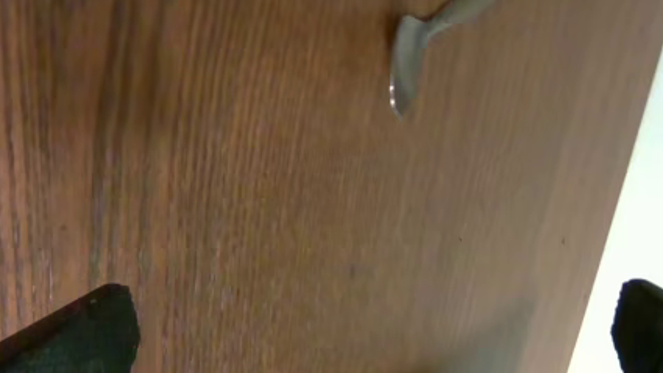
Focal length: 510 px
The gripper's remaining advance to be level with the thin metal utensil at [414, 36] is 4.3 in.
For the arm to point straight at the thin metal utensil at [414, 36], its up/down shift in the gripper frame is 0.9 in up.
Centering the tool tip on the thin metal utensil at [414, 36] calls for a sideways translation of 0.5 in to the right.
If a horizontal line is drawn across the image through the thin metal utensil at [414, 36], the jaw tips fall below it.
